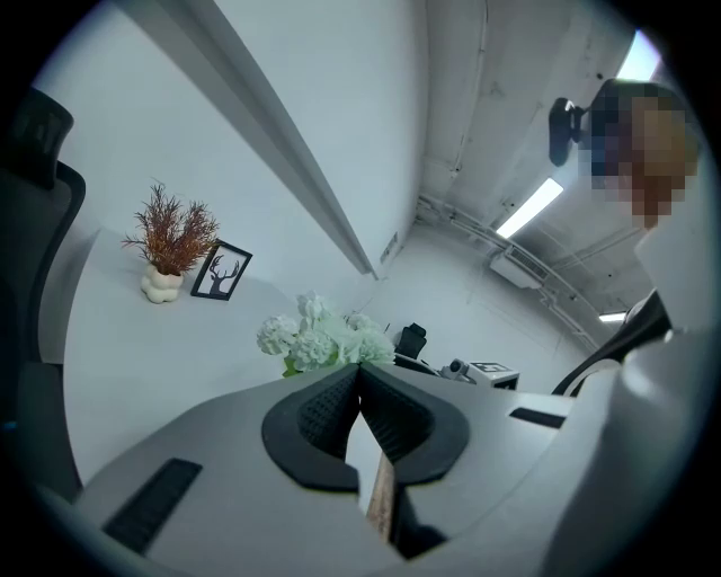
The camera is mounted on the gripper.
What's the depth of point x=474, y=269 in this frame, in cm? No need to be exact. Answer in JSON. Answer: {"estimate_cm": 311}
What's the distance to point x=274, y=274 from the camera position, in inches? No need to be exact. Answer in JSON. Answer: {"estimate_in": 45}
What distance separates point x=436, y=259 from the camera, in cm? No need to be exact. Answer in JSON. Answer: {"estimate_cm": 331}
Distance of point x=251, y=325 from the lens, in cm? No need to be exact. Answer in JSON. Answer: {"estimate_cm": 52}
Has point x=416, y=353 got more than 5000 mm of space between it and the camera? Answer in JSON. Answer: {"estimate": false}
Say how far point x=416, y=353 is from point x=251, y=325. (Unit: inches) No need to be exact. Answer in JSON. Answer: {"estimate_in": 115}
